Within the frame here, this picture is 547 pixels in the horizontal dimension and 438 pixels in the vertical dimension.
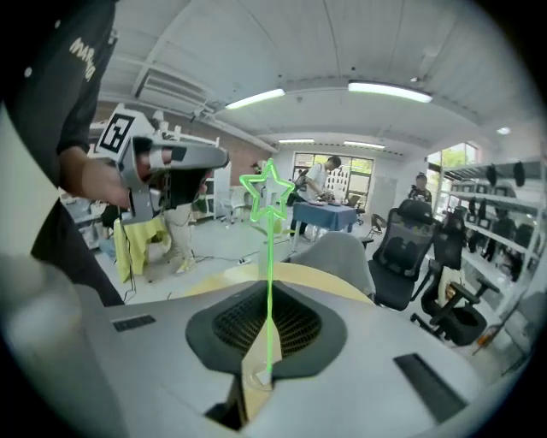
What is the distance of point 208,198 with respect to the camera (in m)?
2.977

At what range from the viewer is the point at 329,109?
7.603 feet

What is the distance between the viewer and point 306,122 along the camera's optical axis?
322.4 centimetres

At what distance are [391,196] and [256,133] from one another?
5565 millimetres

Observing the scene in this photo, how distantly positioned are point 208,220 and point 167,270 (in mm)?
2039

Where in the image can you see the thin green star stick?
[270,257]

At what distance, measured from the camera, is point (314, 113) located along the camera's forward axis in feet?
8.679

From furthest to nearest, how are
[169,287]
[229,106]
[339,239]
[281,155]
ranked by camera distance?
[281,155]
[229,106]
[169,287]
[339,239]

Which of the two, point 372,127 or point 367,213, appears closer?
point 372,127

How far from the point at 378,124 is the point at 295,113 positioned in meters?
2.146

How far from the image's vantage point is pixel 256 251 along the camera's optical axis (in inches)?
87.94

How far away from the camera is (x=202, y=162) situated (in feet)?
0.475

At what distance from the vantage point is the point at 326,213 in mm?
1548

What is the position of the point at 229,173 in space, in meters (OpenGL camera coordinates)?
(-1.178, 1.195, -3.336)

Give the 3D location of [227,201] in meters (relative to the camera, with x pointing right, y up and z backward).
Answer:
(-1.087, 0.375, -3.027)

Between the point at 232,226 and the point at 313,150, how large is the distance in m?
4.634

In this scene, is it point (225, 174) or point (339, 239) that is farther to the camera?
point (225, 174)

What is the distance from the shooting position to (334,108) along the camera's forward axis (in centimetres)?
223.4
